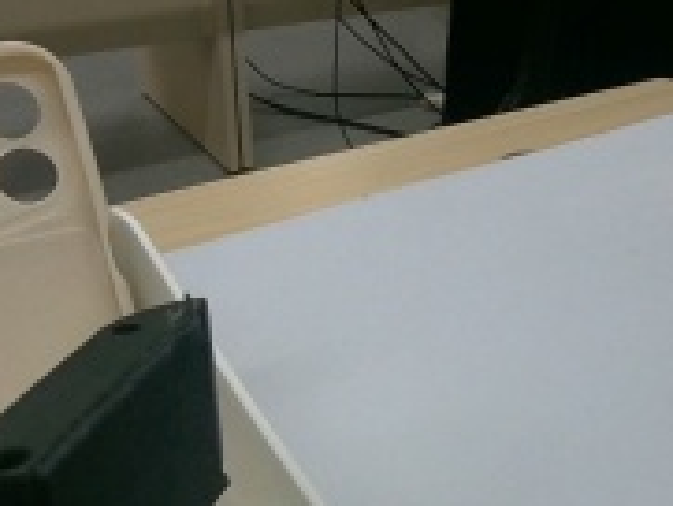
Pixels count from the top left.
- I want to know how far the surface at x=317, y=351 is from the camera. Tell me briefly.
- The estimated depth of the surface at x=317, y=351 from the camera is 0.366 m.
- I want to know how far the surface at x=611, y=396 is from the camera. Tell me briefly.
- The estimated depth of the surface at x=611, y=396 from the camera is 0.338 m.
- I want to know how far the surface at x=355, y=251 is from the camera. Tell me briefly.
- The estimated depth of the surface at x=355, y=251 from the camera is 0.437 m.
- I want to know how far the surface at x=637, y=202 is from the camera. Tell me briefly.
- The estimated depth of the surface at x=637, y=202 from the camera is 0.484 m.
